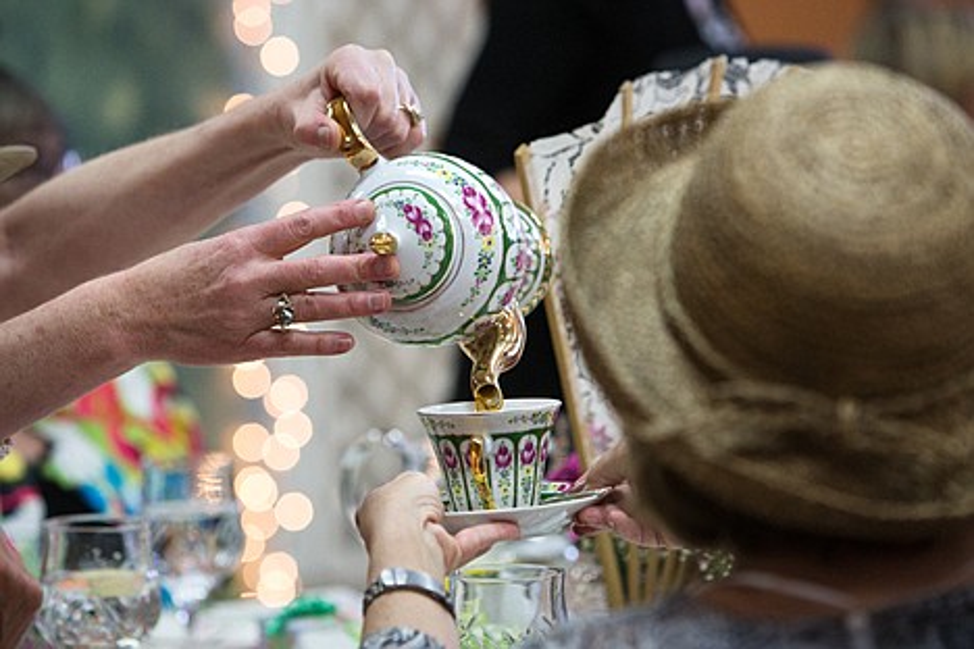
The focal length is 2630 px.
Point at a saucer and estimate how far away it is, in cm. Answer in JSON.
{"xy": [529, 516], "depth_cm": 179.0}
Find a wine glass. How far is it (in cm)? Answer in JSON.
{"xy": [192, 529], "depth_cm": 226.4}
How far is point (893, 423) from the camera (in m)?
1.449
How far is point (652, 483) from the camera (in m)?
1.517
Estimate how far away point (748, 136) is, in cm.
148.9
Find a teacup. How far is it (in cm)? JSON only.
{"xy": [492, 452], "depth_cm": 183.5}
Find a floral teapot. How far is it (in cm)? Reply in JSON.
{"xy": [442, 242], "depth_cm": 181.5}
